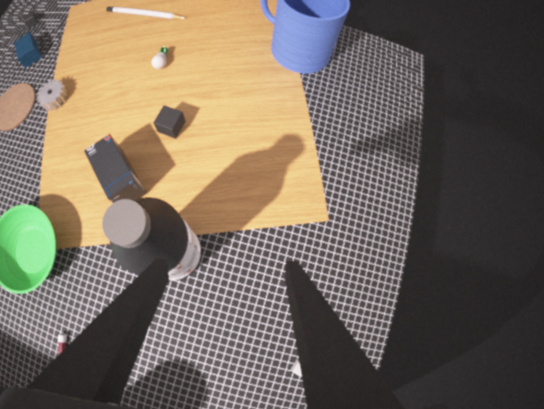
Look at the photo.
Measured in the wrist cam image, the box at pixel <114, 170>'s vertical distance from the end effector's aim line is 1.4 cm up.
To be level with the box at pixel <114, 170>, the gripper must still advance 20.3 cm.
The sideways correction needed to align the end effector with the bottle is 5.3 cm to the left.
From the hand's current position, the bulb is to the left.
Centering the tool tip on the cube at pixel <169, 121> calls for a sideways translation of 8.5 cm to the left.
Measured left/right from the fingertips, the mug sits 8.0 cm to the right.
